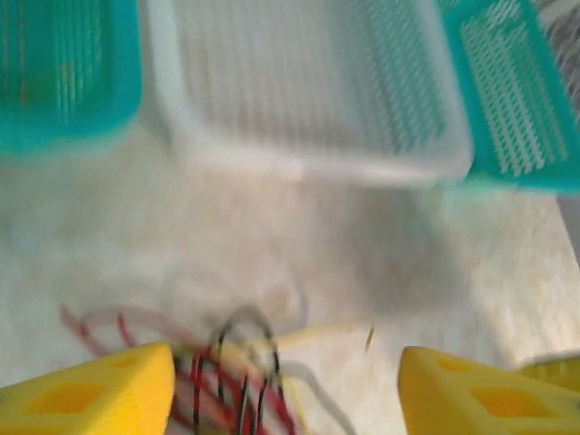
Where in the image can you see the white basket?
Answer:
(x=298, y=155)
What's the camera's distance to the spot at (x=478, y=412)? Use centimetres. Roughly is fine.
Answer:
approx. 6 centimeters
